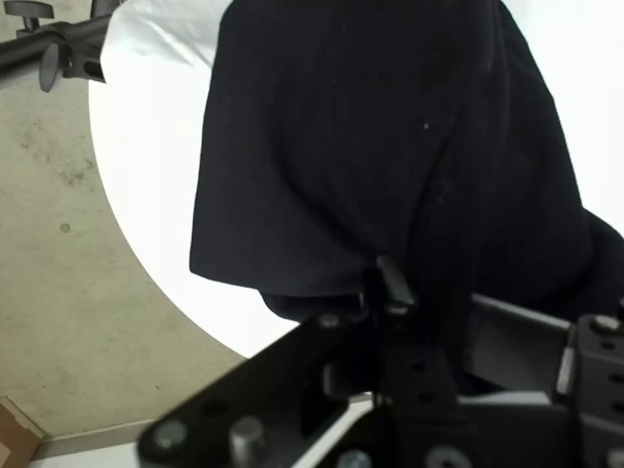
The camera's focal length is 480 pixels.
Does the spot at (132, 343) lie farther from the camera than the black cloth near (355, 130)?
Yes.
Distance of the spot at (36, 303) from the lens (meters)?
1.81 meters.
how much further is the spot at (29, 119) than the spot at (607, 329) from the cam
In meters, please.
1.33 meters.
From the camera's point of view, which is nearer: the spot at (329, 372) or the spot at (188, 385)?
The spot at (329, 372).
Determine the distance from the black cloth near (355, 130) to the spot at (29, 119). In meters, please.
1.57 meters.
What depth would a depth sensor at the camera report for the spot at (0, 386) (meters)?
2.05 meters.
